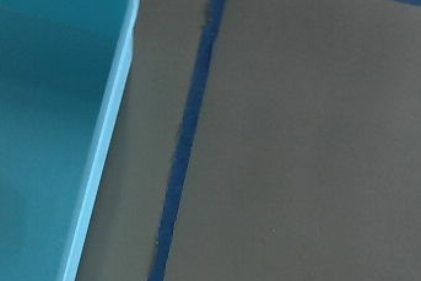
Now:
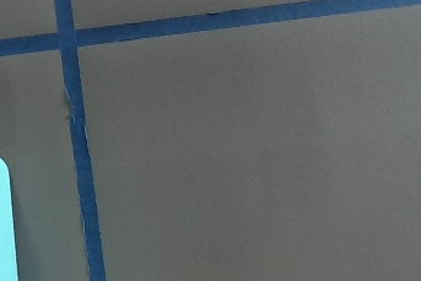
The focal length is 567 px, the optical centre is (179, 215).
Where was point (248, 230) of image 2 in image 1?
[327, 189]
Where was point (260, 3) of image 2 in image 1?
out of view
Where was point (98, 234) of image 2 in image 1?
[191, 146]
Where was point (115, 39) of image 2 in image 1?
out of view
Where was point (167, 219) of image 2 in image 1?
[258, 154]
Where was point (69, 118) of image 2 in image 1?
[203, 29]
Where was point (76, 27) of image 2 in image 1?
out of view
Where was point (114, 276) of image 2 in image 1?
[192, 189]
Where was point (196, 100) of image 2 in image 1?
[325, 54]
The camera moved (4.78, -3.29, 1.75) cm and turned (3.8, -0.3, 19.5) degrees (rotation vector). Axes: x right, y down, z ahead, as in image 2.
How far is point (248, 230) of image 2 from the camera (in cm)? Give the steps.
Match in image 1: (327, 189)
Lens distortion: small
Without the rotation = (327, 189) rotated by (-3.8, 0.3, -19.5) degrees = (319, 178)
Disparity in x = 319 − 248 = 71 px
Pixels from centre = 319 − 179 = 140 px
Depth = (focal length × move right − pixels from centre × move ahead) / disparity = (567 × 4.78 − 140 × 1.75) / 71 = (2710.26 − 245) / 71 = 2465.26 / 71 = 34.7 cm
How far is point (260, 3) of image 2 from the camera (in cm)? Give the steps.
Match in image 1: out of view, so can't triangulate
Estimated depth ≈ 34.3 cm
